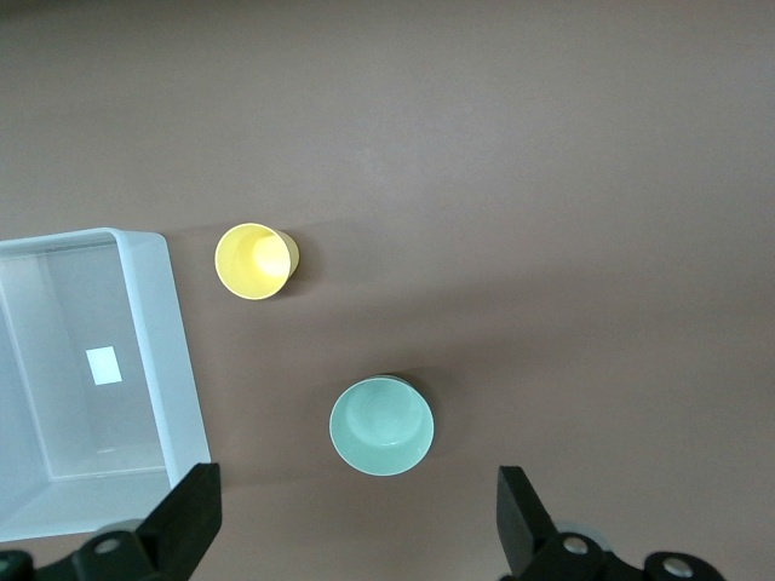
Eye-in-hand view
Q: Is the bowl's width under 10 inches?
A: yes
